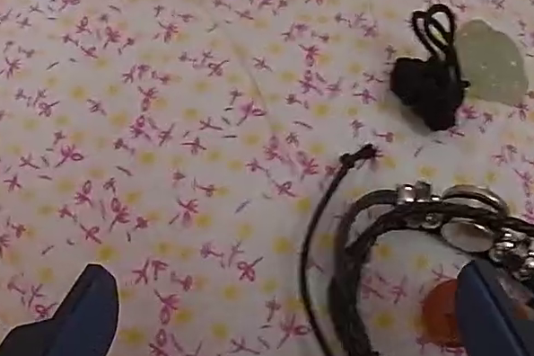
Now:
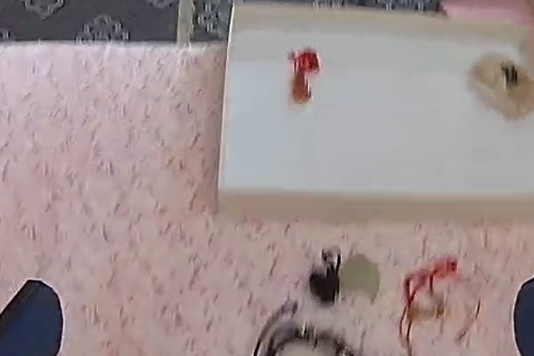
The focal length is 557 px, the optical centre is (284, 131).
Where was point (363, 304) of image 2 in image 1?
[506, 119]
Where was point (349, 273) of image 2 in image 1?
[469, 58]
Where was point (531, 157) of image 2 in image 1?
out of view
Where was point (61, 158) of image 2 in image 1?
out of view
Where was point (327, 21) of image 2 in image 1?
out of view
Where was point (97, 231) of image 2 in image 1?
out of view
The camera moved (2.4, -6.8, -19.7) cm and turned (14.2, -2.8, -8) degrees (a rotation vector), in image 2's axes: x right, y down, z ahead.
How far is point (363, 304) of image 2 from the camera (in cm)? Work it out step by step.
In image 1: (506, 119)
Lens distortion: too large to triangulate
Estimated depth ≈ 35.7 cm
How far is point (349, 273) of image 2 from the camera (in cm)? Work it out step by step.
In image 1: (469, 58)
Lens distortion: too large to triangulate
Estimated depth ≈ 37.0 cm
